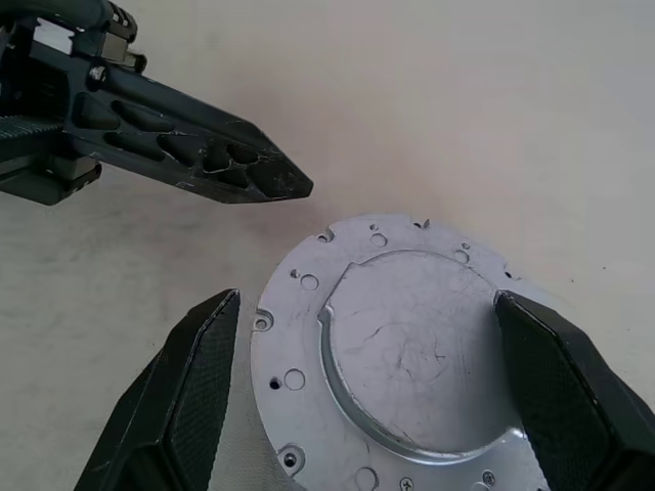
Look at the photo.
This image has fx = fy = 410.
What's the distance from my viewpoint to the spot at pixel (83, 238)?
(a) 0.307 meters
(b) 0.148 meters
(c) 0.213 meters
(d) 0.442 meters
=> b
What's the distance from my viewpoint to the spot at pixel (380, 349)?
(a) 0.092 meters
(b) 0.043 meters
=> a
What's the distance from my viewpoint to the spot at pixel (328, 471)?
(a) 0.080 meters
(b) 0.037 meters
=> a
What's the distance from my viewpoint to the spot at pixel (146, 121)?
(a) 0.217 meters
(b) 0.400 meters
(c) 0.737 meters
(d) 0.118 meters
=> d
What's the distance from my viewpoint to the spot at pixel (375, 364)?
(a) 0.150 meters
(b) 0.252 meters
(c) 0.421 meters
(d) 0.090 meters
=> d
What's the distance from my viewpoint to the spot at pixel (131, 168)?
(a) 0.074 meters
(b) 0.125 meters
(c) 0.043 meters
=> b
